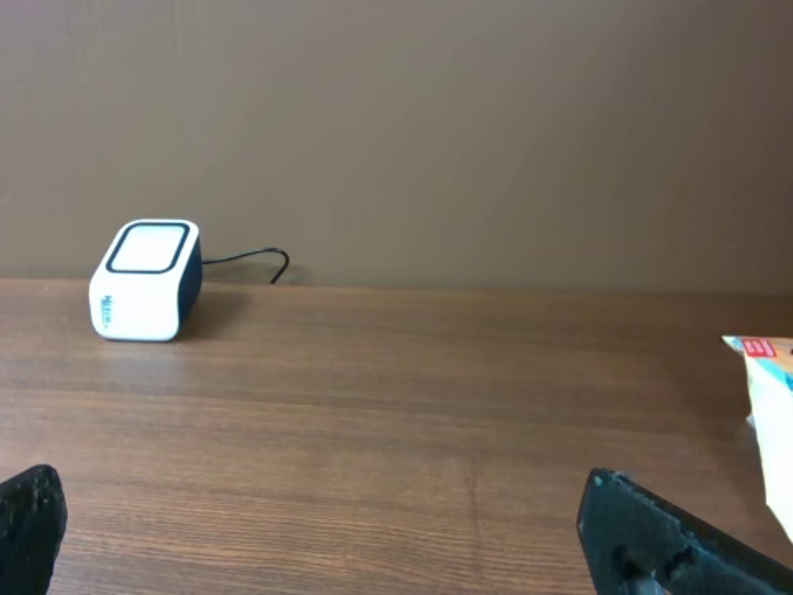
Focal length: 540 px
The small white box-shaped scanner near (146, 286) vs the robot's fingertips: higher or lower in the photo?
higher
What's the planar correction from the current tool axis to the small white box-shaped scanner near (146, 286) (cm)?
16.8 cm to the left / 13.0 cm down
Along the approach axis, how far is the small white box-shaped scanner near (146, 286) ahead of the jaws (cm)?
~38.9 cm
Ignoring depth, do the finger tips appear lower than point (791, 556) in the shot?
no
